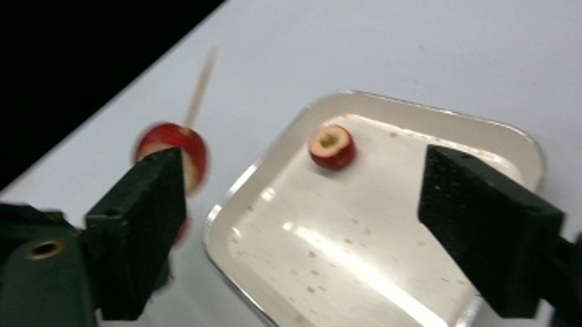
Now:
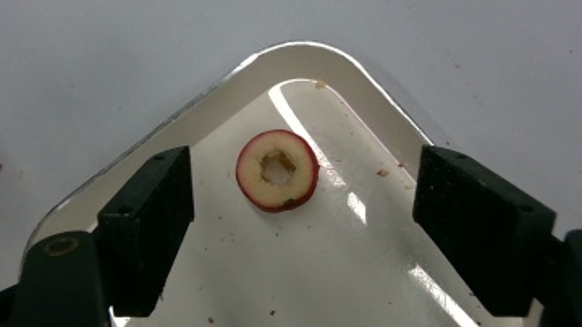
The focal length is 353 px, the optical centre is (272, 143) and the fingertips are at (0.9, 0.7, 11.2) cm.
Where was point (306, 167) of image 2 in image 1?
[344, 138]
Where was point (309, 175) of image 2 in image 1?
[346, 141]
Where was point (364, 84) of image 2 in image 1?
[378, 101]
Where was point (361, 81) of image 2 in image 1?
[375, 100]
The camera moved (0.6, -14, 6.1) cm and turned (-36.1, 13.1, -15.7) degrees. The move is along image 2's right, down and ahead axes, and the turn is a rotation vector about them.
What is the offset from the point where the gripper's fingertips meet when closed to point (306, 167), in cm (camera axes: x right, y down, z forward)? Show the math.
In image 1: (344, 138)
Lens distortion: small
With the camera's turn undone = (344, 138) rotated by (36.1, -13.1, 15.7) degrees = (301, -102)
Disparity in y = -102 − 167 = -269 px
Pixels from centre = -102 − 143 = -245 px
Depth = (focal length × move down − pixels from centre × move ahead) ÷ disparity = (353 × (-14) − (-245) × 6.1) ÷ (-269) = (-4942 − (-1494.5)) ÷ (-269) = -3447.5 ÷ (-269) = 12.8 cm
Right of the camera = (x − centre x) × depth ÷ focal length = (306 − 272) × 12.8 ÷ 353 = 1.2 cm
Down from the camera = (y − centre y) × depth ÷ focal length = (167 − 143) × 12.8 ÷ 353 = 0.9 cm
Offset = (right, down, depth) − fingertips = (1.2, 0.9, 12.8) − (0.9, 0.7, 11.2) = (0.3, 0.2, 1.6) cm
Between the fingers? maybe
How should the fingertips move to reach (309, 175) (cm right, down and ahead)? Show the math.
In image 1: (346, 141)
Lens distortion: small
With the camera's turn undone = (346, 141) rotated by (36.1, -13.1, 15.7) degrees = (302, -97)
Disparity in y = -97 − 175 = -272 px
Pixels from centre = -97 − 143 = -240 px
Depth = (focal length × move down − pixels from centre × move ahead) ÷ disparity = (353 × (-14) − (-240) × 6.1) ÷ (-272) = (-4942 − (-1464)) ÷ (-272) = -3478 ÷ (-272) = 12.8 cm
Right of the camera = (x − centre x) × depth ÷ focal length = (309 − 272) × 12.8 ÷ 353 = 1.3 cm
Down from the camera = (y − centre y) × depth ÷ focal length = (175 − 143) × 12.8 ÷ 353 = 1.2 cm
Offset = (right, down, depth) − fingertips = (1.3, 1.2, 12.8) − (0.9, 0.7, 11.2) = (0.4, 0.5, 1.6) cm
Between the fingers? maybe
